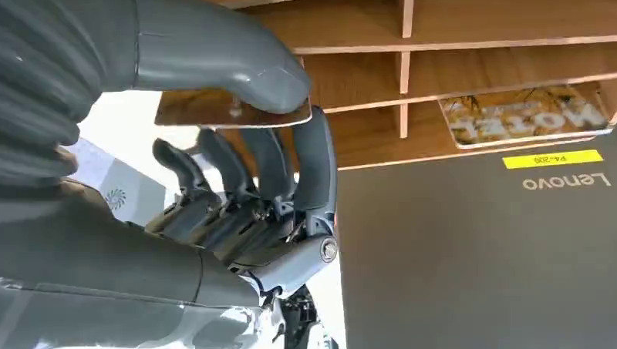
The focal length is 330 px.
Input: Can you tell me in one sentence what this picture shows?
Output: A dark grey robotic hand is pinching a thin brown piece beside a grey Lenovo laptop and a wooden unit divided into compartments.
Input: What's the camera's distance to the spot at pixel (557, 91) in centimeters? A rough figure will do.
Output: 14
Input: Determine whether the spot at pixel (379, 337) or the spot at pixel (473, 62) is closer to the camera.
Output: spot at pixel (473, 62)
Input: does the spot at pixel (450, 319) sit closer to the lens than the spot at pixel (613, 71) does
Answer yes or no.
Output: No
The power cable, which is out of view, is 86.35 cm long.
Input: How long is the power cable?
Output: The power cable is 86.35 cm long.
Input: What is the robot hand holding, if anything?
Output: It is holding a thin, flat brown piece between its thumb and fingers.
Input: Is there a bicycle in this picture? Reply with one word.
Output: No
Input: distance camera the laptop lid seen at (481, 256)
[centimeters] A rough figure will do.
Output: 23
